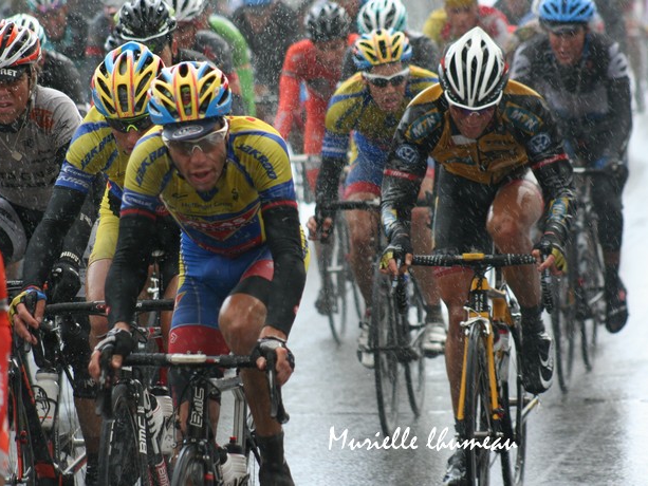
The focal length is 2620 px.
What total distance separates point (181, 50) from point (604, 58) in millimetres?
3241

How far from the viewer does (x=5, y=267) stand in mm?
15650

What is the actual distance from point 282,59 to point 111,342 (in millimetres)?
20956

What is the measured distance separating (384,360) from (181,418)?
20.7 feet

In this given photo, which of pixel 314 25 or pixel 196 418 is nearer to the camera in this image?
pixel 196 418

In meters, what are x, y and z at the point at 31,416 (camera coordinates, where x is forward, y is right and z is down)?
(11.83, -1.32, 0.79)

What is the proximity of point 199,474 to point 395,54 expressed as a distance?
23.3 ft

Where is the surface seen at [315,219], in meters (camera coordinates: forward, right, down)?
(16.30, -0.05, -0.15)

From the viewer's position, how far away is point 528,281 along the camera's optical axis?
1335 centimetres

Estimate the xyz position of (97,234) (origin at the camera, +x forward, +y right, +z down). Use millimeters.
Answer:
(13277, -1147, -46)

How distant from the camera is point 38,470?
1196 centimetres

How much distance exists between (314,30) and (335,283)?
7.26ft

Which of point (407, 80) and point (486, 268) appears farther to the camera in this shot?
point (407, 80)

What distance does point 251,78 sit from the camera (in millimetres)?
25123

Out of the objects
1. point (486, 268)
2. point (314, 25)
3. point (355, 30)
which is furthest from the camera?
point (355, 30)

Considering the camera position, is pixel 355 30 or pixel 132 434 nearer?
pixel 132 434

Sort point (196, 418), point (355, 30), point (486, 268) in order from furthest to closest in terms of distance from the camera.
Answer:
point (355, 30)
point (486, 268)
point (196, 418)

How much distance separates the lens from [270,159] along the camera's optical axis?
1053 cm

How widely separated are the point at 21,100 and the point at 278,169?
3119mm

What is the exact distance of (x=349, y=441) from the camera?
15.7m

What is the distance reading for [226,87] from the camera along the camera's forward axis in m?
10.7

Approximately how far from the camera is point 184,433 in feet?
32.5

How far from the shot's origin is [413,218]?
17799 millimetres
